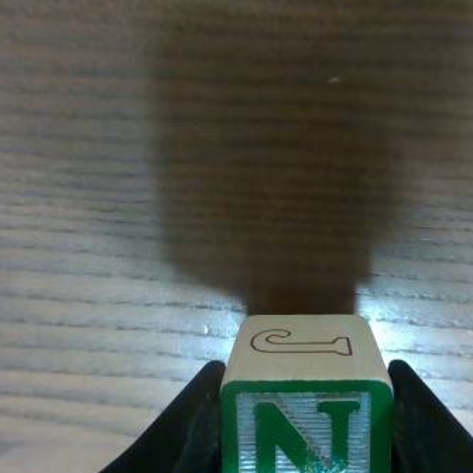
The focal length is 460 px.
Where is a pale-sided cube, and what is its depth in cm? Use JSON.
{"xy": [305, 393], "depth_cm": 7.6}
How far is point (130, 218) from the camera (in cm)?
10.9
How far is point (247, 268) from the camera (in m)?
0.113
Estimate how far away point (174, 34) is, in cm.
9.7
